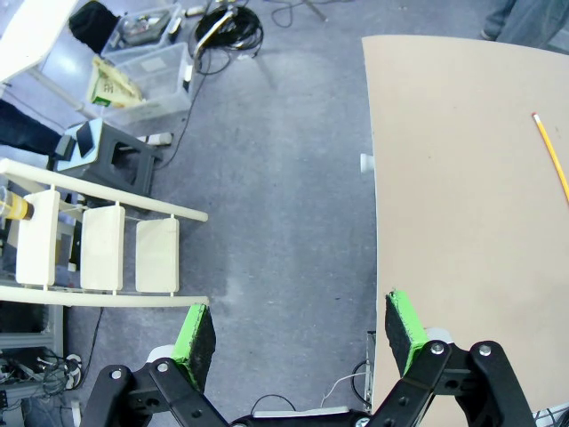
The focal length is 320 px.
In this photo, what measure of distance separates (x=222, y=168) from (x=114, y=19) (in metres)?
1.550

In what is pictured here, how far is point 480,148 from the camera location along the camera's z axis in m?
0.392

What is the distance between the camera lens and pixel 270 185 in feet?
4.514

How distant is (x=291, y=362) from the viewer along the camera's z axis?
118.9cm

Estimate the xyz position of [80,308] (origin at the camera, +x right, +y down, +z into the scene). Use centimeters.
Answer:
(-113.9, 50.5, 150.6)

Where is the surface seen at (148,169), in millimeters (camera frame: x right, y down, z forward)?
(-652, -234, 1451)

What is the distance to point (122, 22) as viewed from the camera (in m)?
1.767

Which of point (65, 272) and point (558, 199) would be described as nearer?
point (558, 199)

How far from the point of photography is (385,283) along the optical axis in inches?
15.27

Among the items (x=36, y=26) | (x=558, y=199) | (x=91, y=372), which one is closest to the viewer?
(x=558, y=199)

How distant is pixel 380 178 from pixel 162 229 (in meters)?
1.047

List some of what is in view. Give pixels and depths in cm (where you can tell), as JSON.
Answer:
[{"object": "grey floor", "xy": [268, 178], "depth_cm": 138.8}, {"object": "yellow-green packet", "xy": [111, 87], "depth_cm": 147.9}, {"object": "clear bin", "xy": [173, 75]}]

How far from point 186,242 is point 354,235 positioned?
0.739m

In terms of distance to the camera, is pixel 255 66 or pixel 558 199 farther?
pixel 255 66

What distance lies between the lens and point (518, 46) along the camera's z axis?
0.405m

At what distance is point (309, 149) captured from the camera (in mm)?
1375

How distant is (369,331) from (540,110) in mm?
982

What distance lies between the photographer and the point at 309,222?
4.261 ft
